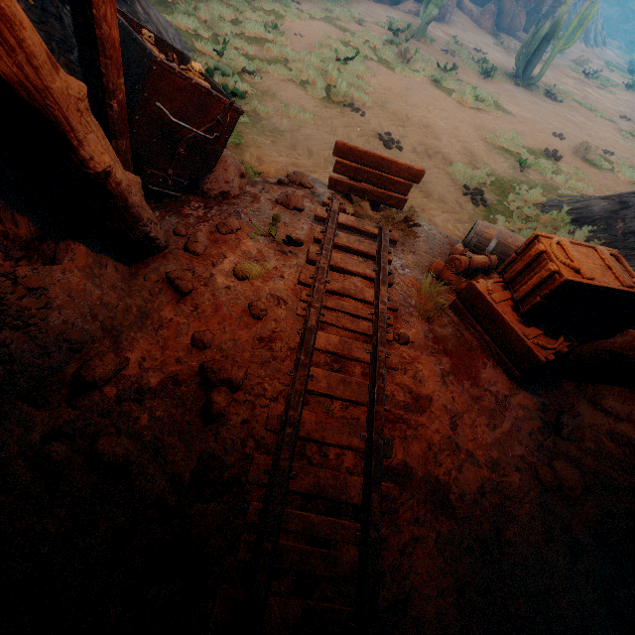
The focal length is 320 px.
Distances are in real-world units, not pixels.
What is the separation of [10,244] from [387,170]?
374 centimetres

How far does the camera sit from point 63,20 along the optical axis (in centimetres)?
368

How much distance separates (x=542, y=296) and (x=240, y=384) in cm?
291

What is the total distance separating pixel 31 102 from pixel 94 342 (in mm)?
1570

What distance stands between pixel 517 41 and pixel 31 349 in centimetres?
2950

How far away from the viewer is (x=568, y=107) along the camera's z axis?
573 inches

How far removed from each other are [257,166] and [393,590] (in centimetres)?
538

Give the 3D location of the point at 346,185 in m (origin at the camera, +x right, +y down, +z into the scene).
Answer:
(0.39, -1.78, 4.27)

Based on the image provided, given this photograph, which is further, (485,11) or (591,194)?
(485,11)

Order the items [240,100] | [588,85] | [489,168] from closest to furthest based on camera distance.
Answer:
[240,100] → [489,168] → [588,85]

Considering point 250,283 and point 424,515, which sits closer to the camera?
point 424,515

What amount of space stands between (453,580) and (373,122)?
8672 mm

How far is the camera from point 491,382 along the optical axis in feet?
10.9

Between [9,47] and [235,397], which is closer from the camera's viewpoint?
[9,47]

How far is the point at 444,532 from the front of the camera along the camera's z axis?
96.5 inches

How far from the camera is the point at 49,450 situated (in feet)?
6.39

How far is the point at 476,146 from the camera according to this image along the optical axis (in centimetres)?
864

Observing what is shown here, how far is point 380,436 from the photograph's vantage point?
2607 mm

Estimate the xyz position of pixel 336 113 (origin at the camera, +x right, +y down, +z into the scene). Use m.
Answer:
(0.46, -4.85, 7.56)

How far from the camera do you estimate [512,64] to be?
17.1 metres

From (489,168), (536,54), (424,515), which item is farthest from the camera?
(536,54)

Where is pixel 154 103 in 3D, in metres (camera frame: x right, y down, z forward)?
(-1.52, -2.00, 2.96)

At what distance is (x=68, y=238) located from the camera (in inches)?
90.5
